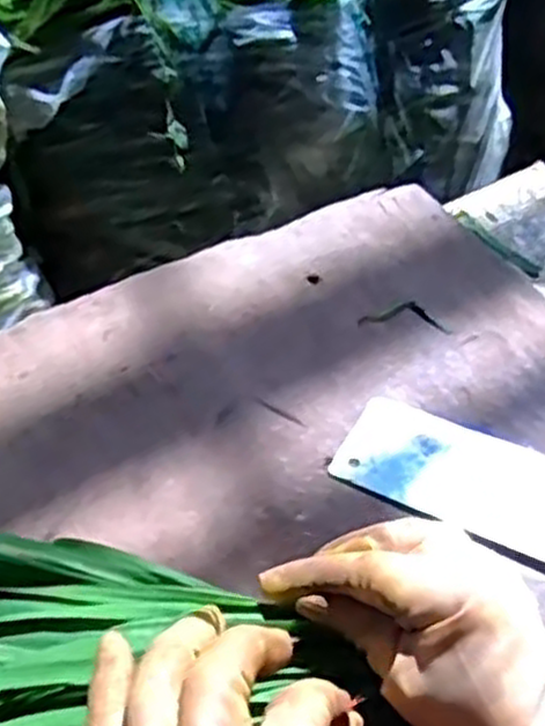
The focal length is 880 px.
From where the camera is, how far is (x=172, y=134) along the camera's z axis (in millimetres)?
794

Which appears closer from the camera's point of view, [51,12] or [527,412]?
[527,412]

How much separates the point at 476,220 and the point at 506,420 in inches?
7.92

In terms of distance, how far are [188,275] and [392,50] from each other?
340mm

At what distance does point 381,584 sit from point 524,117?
3.071ft

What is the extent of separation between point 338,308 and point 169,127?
0.263 meters

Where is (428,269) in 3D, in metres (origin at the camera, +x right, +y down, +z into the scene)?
(0.115, -0.066, 0.651)

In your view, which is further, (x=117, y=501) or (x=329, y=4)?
(x=329, y=4)

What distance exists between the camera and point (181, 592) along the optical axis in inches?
15.98

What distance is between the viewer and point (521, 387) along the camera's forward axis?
57.3 centimetres

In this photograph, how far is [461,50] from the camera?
0.875 m

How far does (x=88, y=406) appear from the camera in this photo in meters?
0.586

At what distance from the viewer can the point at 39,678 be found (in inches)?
13.82

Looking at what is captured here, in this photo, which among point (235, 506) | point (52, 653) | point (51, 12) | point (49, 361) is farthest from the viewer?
point (51, 12)

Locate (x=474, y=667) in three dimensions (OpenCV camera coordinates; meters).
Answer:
(0.075, 0.114, 0.310)

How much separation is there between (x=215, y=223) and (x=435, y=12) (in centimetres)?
27.8

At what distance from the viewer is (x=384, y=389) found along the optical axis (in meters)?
0.575

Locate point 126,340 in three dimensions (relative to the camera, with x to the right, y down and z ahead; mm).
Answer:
(-94, -11, 613)

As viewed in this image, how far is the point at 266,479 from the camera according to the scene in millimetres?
541

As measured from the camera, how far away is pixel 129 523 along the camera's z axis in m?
0.525

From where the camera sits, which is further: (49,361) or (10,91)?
(10,91)

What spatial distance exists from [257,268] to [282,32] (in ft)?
0.801

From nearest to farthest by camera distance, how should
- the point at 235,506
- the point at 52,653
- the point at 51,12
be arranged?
the point at 52,653
the point at 235,506
the point at 51,12
